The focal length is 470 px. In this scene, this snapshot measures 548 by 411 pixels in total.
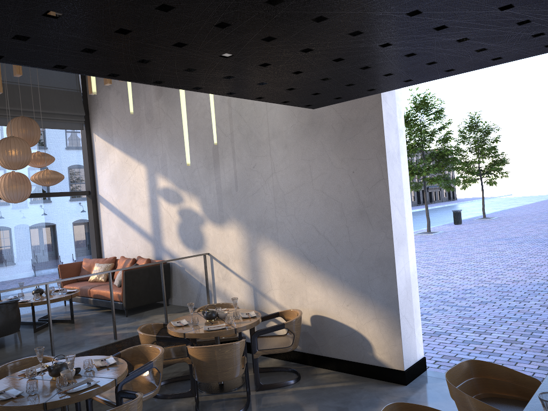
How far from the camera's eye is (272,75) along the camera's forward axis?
864 millimetres

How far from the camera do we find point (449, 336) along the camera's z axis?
6.71 metres

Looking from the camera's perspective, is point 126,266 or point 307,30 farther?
point 126,266

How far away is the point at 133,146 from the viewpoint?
8.17 metres

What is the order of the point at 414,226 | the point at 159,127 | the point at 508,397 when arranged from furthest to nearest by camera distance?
the point at 414,226 → the point at 159,127 → the point at 508,397

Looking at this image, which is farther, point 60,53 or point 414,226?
point 414,226

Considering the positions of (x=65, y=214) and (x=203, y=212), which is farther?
(x=65, y=214)

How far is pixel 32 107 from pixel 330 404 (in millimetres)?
6992

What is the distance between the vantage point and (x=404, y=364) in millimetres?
5082

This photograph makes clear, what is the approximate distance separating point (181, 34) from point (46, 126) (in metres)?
8.91

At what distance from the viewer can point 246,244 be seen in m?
6.51

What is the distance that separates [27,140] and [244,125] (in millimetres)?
3384

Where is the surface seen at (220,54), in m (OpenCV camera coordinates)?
(-0.08, -0.23, 0.72)

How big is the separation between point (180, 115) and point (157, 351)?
12.7ft

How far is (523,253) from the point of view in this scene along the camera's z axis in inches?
541

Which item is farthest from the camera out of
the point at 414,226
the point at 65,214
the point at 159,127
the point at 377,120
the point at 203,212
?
the point at 414,226

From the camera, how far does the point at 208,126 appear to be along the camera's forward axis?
6.86 m

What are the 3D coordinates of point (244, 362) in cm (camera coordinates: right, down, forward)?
(-31, 162, 490)

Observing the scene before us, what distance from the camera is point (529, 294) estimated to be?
878 cm

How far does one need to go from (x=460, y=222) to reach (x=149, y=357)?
78.5 ft

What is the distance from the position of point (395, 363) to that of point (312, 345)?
111 cm

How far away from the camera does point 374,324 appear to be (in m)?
5.27

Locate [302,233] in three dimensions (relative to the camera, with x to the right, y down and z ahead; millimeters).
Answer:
(347, 347, 5862)
